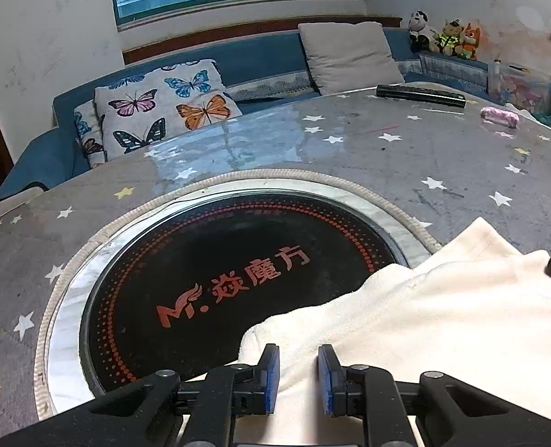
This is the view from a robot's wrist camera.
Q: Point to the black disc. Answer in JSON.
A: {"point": [228, 279]}
